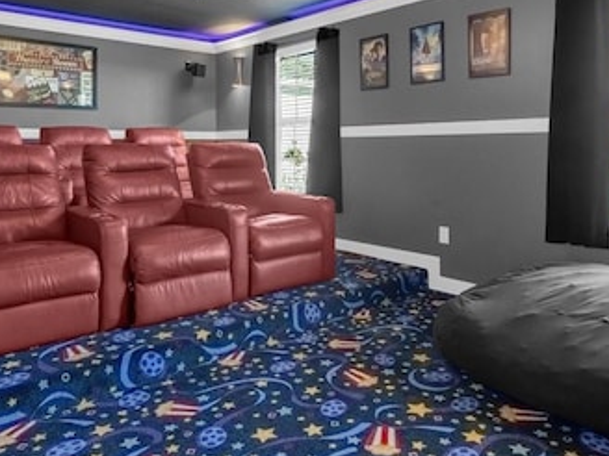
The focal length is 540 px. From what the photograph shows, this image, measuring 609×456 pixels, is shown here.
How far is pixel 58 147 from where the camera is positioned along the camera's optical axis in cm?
430

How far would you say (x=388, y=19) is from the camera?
4513mm

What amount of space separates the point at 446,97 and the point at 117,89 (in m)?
3.69

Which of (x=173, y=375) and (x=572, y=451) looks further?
(x=173, y=375)

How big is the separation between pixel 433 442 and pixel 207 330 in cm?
128

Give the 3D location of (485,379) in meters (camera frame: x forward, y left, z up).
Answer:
(2.53, -0.81, -0.67)

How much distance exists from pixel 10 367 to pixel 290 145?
4009 millimetres

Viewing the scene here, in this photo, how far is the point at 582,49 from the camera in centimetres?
325

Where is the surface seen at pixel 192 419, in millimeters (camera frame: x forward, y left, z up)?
(2314, 463, -776)

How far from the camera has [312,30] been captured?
529 centimetres

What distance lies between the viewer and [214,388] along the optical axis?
2596 millimetres

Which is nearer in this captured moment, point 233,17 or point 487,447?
point 487,447

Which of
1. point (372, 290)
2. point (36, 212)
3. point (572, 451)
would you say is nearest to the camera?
point (572, 451)

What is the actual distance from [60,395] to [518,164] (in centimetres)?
310

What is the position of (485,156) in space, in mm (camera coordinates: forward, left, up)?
(3953, -1314, 533)

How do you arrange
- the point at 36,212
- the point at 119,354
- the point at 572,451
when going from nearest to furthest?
the point at 572,451
the point at 119,354
the point at 36,212

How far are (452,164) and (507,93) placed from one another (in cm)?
66

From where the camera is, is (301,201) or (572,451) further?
(301,201)

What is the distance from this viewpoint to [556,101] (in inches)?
134

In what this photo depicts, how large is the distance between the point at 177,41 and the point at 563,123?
4587 mm

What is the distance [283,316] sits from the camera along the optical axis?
3239 millimetres

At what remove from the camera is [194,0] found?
192 inches

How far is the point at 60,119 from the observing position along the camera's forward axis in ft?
18.4
